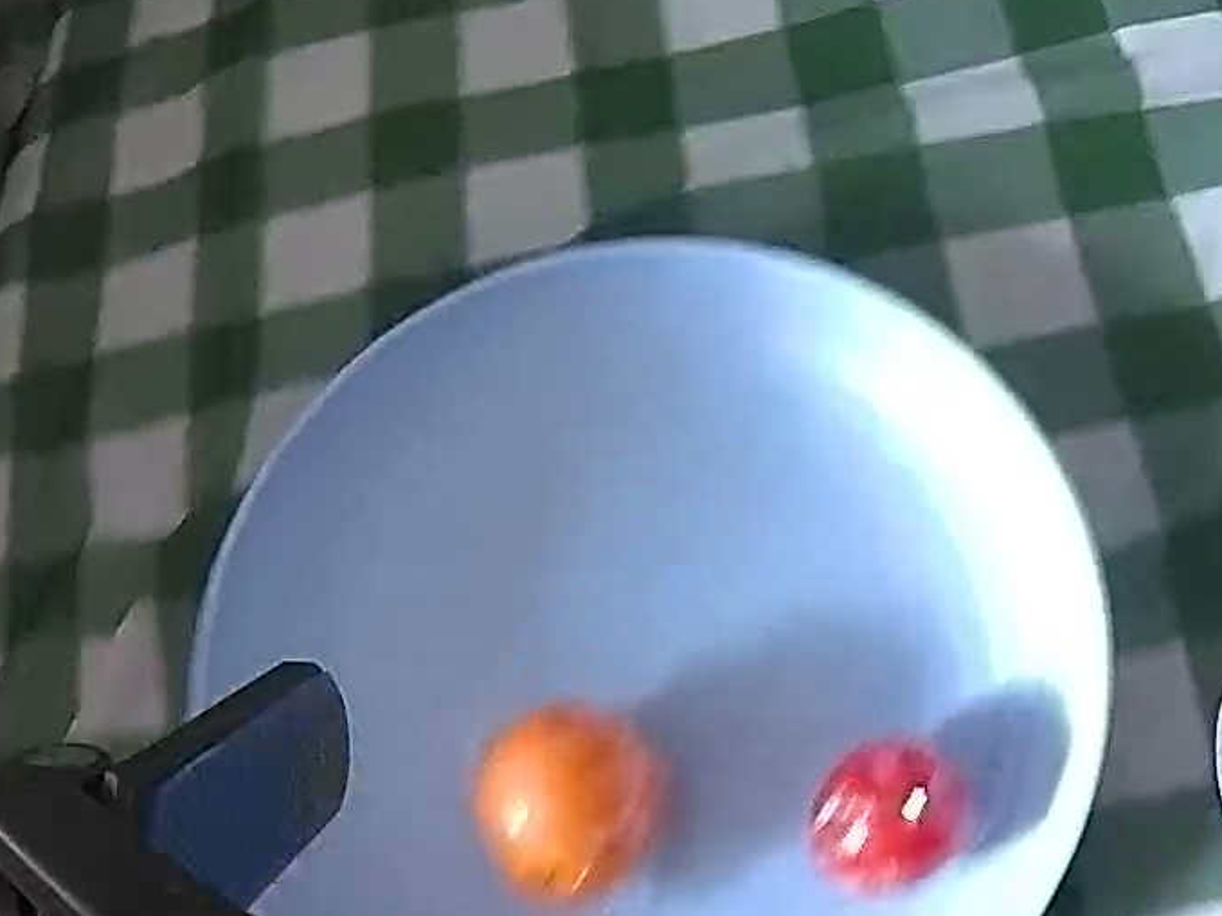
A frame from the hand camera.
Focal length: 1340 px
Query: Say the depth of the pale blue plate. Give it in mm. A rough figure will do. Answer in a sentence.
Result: The pale blue plate is at a depth of 302 millimeters.
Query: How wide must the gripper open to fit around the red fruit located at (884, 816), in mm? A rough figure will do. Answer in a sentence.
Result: From the image, the width of the red fruit located at (884, 816) is estimated at 30 millimeters.
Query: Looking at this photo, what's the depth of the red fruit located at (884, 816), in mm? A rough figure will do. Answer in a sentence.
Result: In this image, the depth of the red fruit located at (884, 816) is roughly 245 millimeters.
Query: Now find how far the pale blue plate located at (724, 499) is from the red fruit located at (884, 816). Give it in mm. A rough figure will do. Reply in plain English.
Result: Straight-line distance, the red fruit located at (884, 816) to the pale blue plate located at (724, 499): 86 millimeters.
